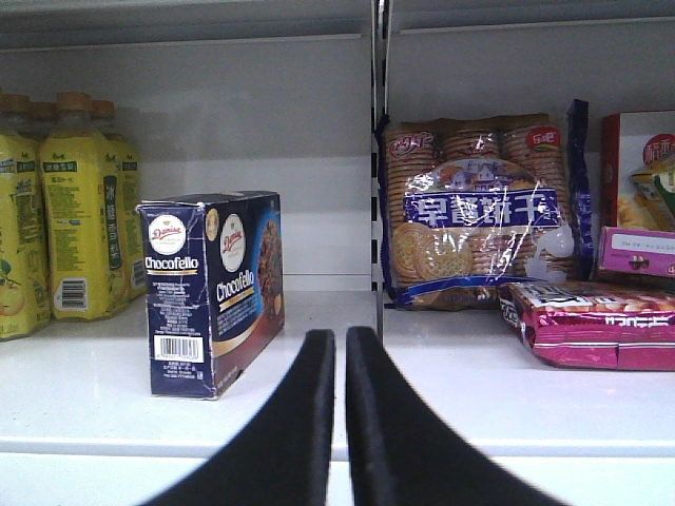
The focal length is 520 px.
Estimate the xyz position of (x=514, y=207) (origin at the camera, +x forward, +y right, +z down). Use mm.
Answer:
(484, 164, -29)

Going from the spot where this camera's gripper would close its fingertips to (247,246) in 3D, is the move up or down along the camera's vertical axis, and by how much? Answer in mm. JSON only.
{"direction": "up", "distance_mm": 25}

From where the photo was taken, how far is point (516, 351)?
14.93 inches

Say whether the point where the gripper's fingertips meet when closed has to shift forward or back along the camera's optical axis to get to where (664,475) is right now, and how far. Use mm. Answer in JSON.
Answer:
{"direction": "forward", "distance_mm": 115}

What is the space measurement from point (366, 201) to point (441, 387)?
0.983 feet

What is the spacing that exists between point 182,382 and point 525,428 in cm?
19.7

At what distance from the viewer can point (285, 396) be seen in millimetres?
86

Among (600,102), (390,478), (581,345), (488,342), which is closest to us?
(390,478)

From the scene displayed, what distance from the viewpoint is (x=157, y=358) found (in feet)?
1.058

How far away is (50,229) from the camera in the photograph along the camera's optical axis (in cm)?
49.0

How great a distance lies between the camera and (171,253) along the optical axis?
0.307m

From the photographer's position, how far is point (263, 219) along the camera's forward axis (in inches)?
15.88

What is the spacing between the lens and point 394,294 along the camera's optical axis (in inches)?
19.98

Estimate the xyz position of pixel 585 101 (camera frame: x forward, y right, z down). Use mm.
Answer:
(536, 253, -140)

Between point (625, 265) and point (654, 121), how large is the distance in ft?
0.632

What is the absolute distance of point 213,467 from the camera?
67 mm

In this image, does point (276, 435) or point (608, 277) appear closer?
point (276, 435)

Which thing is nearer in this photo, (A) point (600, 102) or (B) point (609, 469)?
(B) point (609, 469)

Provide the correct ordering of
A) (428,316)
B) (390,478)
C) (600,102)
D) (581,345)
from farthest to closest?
1. (600,102)
2. (428,316)
3. (581,345)
4. (390,478)

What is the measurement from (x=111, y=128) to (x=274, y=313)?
29.9cm

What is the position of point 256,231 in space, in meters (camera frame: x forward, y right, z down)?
(0.387, -0.059, -0.005)

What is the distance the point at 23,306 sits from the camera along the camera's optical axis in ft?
1.480

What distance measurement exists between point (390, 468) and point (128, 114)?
607 millimetres

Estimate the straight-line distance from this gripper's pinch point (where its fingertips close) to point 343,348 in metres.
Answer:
0.308

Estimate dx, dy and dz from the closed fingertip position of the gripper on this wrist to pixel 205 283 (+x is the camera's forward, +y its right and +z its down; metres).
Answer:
(0.188, -0.078, -0.004)

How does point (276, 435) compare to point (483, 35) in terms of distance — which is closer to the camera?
point (276, 435)

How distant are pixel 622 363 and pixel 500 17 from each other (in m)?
0.347
